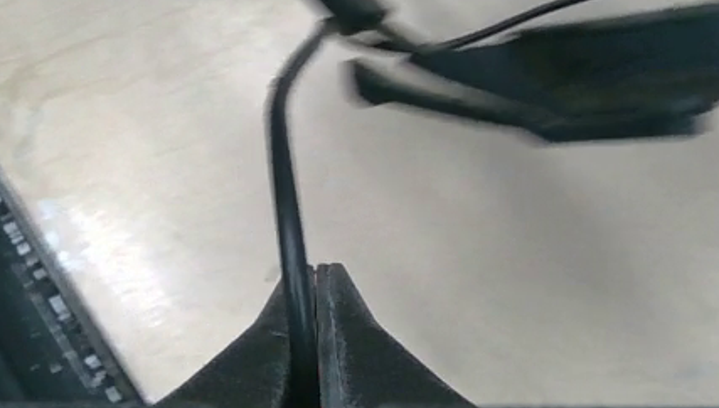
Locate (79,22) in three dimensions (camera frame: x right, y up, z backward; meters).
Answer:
(-0.163, 0.105, -0.417)

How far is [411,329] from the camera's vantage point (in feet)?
1.248

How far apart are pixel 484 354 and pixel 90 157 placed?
0.241 meters

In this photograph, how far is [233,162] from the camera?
1.310 ft

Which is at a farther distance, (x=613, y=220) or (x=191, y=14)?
(x=191, y=14)

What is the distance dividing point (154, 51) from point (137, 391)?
0.620 ft

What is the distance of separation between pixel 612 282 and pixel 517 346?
0.189 feet

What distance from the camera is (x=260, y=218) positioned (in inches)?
15.52

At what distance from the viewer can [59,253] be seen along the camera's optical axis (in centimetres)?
40.0

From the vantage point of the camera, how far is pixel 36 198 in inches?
15.95

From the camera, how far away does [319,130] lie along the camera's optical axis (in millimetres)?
398

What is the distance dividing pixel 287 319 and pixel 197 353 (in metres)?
0.295

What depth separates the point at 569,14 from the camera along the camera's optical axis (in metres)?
0.395

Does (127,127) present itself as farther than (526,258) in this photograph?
Yes

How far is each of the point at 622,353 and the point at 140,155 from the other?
275 millimetres

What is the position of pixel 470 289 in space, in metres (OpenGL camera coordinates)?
(0.057, -0.044, -0.381)

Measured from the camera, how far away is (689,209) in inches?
14.88

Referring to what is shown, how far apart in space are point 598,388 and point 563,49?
22.0cm

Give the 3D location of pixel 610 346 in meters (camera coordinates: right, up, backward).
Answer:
(0.125, -0.071, -0.372)

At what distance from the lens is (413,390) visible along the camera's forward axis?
82 mm
